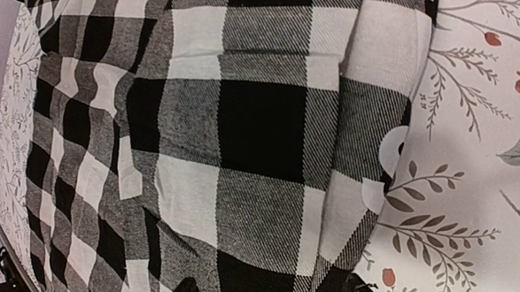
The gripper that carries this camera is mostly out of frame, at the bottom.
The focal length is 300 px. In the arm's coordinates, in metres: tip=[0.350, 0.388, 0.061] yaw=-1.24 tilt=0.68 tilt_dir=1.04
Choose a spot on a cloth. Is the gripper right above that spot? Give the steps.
Cloth: pixel (222, 105)
Where the gripper would land: (302, 262)
Gap right in the picture ≈ -0.033 m
Gap up in the picture ≈ 0.068 m
Picture right, in the arm's axes = (cos(yaw), sin(yaw)) = (cos(-1.24), sin(-1.24)) = (0.325, -0.946)
Picture up, in the arm's axes = (-sin(yaw), cos(yaw)) = (0.946, 0.325)
Move = gap right × picture right + gap up × picture up = -0.033 × (0.325, -0.946) + 0.068 × (0.946, 0.325) = (0.054, 0.053) m
Goal = tip + move = (0.350, 0.388) + (0.054, 0.053) = (0.404, 0.441) m
Length of the move = √(0.054² + 0.053²) = 0.076 m
Lined up (within 0.02 m)? 0.076 ≥ 0.02, so no
